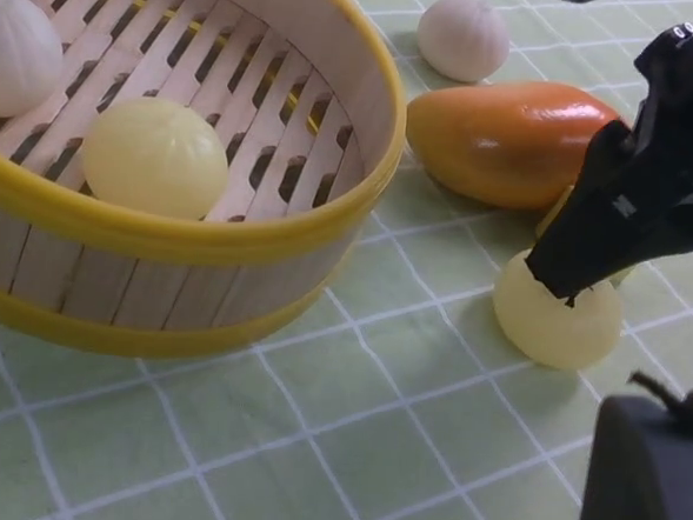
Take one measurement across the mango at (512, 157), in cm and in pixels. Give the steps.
Actual span ≈ 6.2 cm
Opposite edges: (512, 82), (512, 208)
Apparent span = 208 - 82 = 126 px
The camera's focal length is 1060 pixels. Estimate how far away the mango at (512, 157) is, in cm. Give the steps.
Distance = focal length · actual span / apparent span = 1060 · 6.2 / 126 = 52.2 cm
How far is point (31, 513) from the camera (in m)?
0.33
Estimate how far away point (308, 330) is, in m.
0.43
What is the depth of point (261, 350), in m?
0.41
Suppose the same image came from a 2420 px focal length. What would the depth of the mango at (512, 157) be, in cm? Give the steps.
Distance = focal length · actual span / apparent span = 2420 · 6.2 / 126 = 119.1 cm
